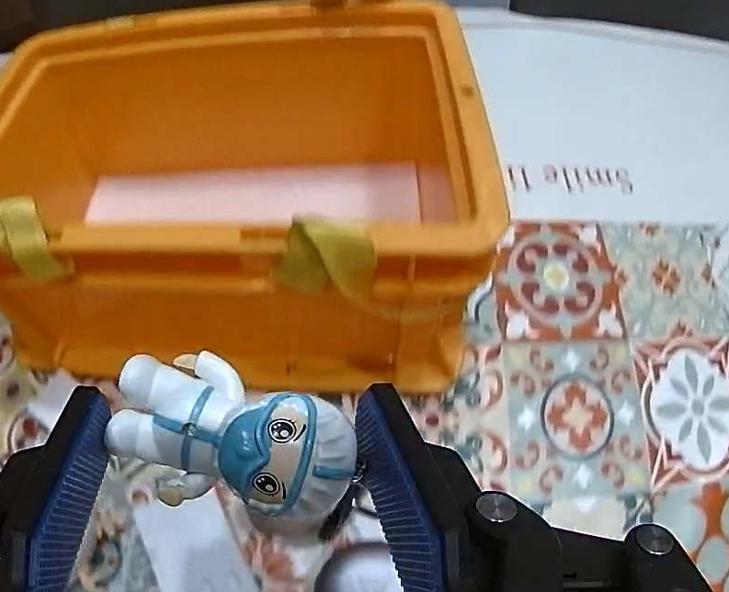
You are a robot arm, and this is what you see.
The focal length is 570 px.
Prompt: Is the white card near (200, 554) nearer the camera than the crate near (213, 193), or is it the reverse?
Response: Closer: the white card

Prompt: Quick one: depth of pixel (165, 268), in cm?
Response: Pixel (165, 268) sits about 23.5 cm away.

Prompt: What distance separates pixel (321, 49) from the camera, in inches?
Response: About 12.9 in from the camera.

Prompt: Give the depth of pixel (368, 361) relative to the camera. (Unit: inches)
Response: Roughly 12.9 in.

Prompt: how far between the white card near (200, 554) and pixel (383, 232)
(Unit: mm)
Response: roughly 189 mm

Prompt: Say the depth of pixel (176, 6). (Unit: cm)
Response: Around 59.0 cm.

